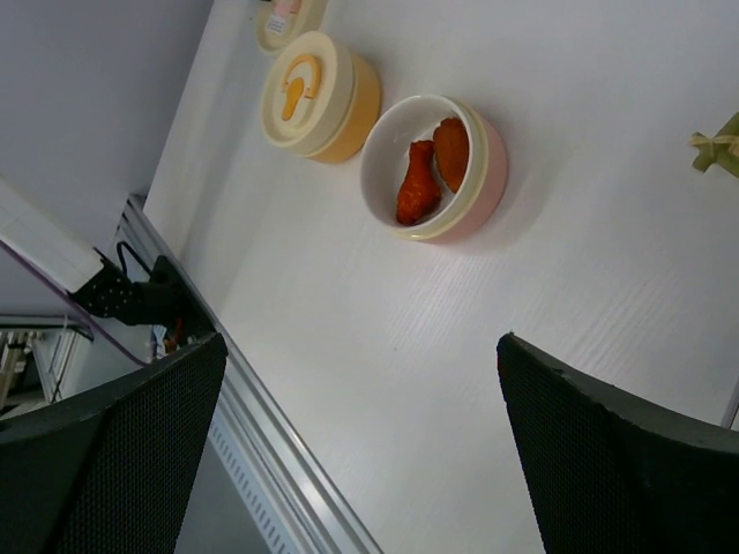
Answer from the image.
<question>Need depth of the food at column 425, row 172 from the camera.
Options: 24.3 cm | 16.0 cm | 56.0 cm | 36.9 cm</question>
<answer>36.9 cm</answer>
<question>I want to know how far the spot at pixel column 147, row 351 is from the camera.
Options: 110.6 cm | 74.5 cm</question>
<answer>74.5 cm</answer>
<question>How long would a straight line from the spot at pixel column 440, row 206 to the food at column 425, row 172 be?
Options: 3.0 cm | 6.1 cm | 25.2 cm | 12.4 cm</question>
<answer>3.0 cm</answer>
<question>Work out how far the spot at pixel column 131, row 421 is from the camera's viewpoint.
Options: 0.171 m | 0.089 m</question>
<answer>0.089 m</answer>
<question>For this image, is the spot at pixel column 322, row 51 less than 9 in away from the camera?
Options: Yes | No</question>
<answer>No</answer>
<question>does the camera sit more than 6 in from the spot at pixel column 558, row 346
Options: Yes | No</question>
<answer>Yes</answer>
